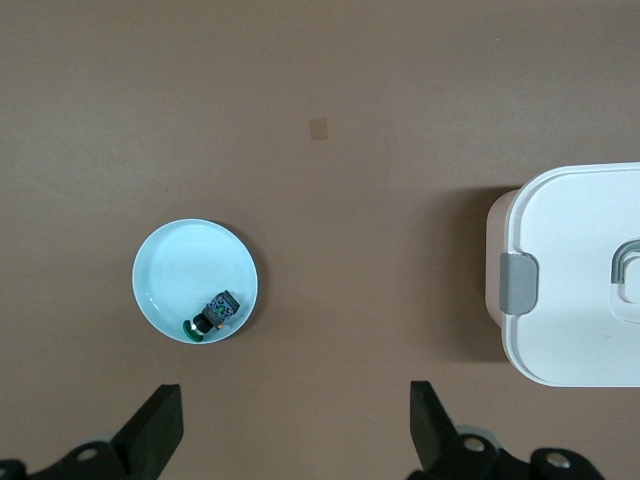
Query: Find the true width of the light blue plate. Use cm. Digits only.
Result: 18.6
Query: How far is the white lidded container at pixel column 569, row 330 away from the light blue plate at pixel column 174, row 265? Use cm. Digits only.
Result: 51.4
Query: I need to know which is nearer the camera, the light blue plate or the white lidded container.
Result: white lidded container
